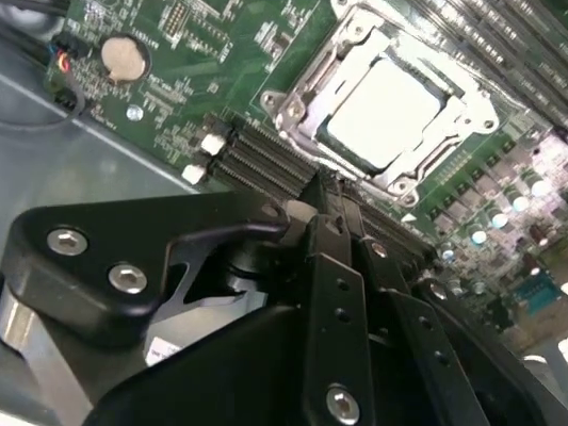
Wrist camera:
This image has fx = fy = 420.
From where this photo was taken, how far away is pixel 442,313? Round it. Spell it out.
Four inches.
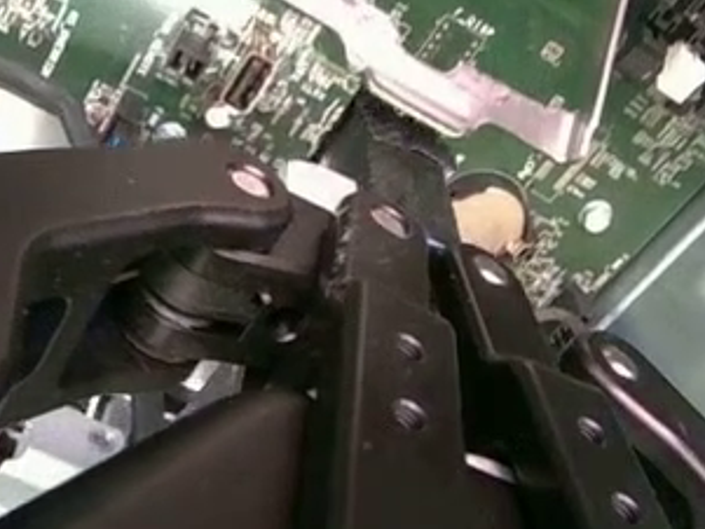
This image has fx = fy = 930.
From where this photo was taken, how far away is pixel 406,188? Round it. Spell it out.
Six inches.
